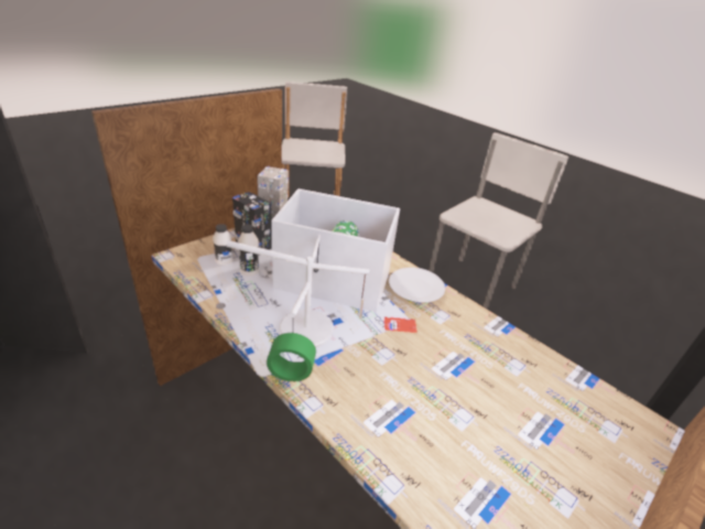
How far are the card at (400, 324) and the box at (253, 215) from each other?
0.53 m

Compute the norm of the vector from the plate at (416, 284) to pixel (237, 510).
0.99 m

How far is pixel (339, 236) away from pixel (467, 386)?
0.47 m

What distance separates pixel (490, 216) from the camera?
2.47 m

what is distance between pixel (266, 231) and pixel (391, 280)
0.41 m

